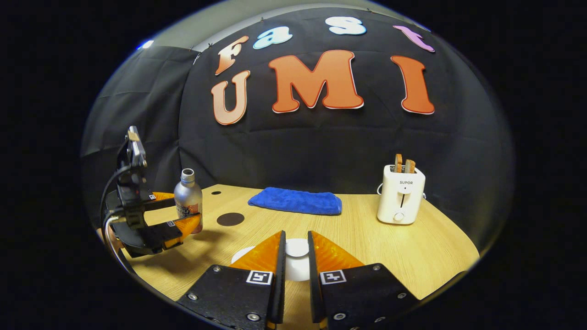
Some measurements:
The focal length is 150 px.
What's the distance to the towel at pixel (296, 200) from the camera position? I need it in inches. 20.5 in.
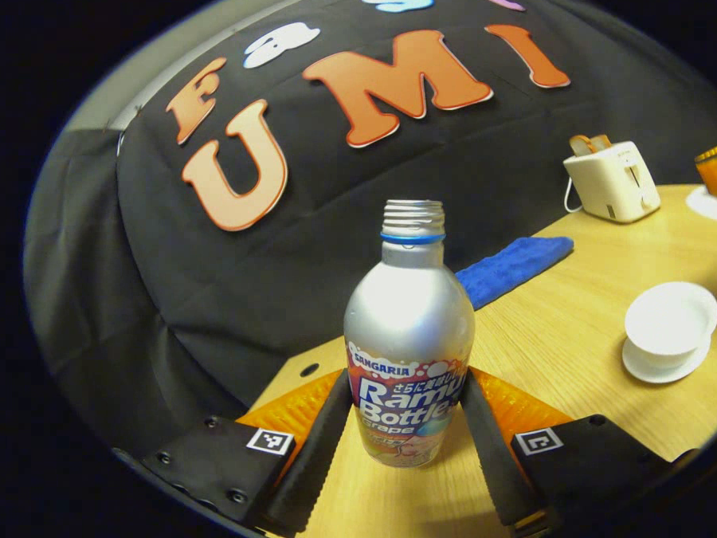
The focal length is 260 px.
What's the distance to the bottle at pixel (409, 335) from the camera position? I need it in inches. 3.5 in.
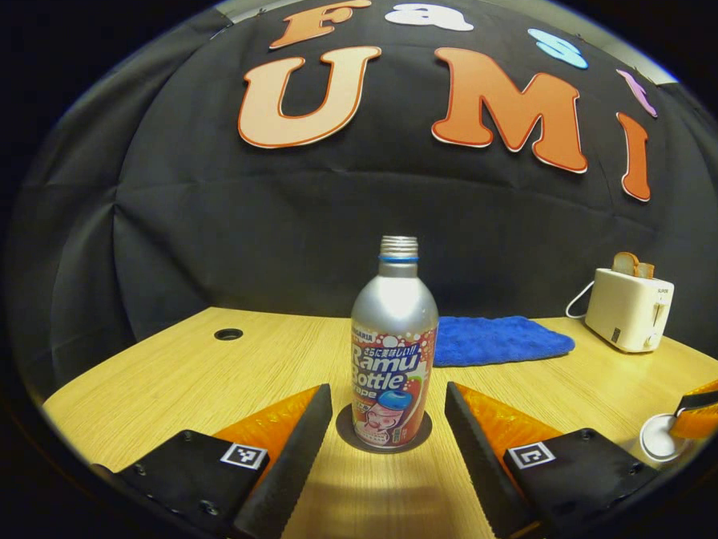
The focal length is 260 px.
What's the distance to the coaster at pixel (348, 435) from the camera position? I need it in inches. 7.3 in.
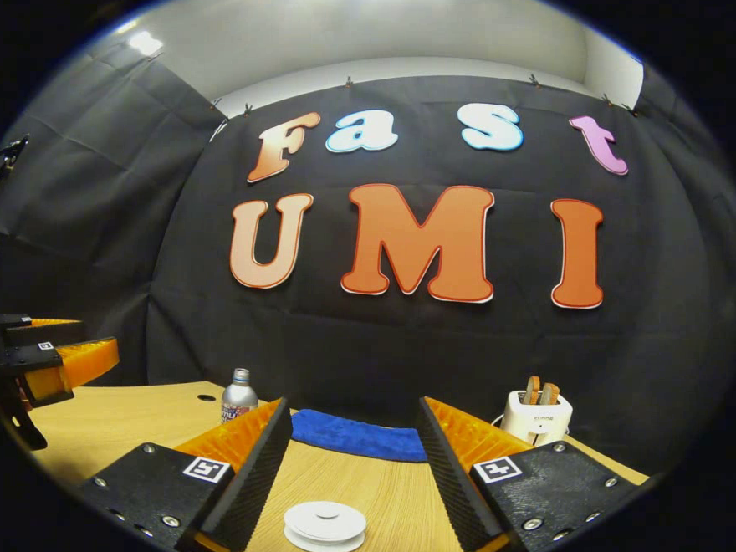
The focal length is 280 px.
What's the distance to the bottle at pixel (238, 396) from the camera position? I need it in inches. 13.6 in.
